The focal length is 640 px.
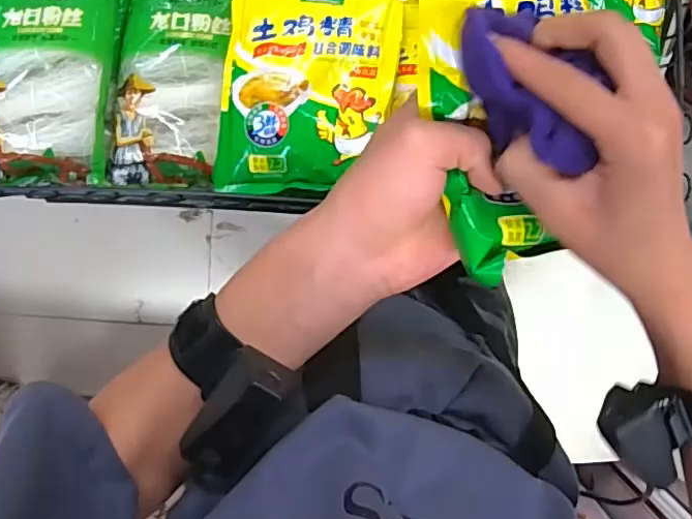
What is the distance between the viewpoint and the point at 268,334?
32.2 cm

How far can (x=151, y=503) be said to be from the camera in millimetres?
344

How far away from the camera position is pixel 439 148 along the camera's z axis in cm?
29.2

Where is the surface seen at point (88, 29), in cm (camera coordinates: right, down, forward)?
(-22.3, -21.1, 50.8)

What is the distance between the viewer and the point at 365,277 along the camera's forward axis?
317 mm

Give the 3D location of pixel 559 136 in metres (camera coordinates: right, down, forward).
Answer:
(0.094, -0.056, 0.267)

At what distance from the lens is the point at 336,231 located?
0.31m

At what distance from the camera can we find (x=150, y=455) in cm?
33.1

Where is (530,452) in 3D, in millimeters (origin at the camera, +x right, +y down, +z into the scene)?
(127, 128, 405)

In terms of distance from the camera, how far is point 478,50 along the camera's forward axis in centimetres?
27.6

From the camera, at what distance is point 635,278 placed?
0.28 m

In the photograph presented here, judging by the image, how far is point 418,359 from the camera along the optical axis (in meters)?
0.38

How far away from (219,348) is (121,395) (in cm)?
7.1
